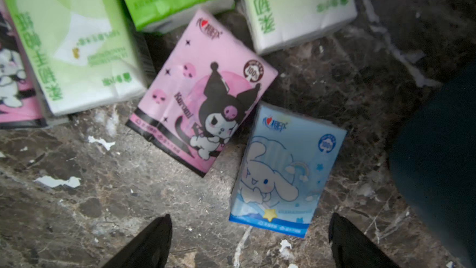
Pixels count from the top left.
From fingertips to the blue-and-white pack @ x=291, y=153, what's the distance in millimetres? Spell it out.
forty-one millimetres
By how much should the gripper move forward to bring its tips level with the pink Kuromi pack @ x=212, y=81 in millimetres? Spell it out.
thirty-one millimetres
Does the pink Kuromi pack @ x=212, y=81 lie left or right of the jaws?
left
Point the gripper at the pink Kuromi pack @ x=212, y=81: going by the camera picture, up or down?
up
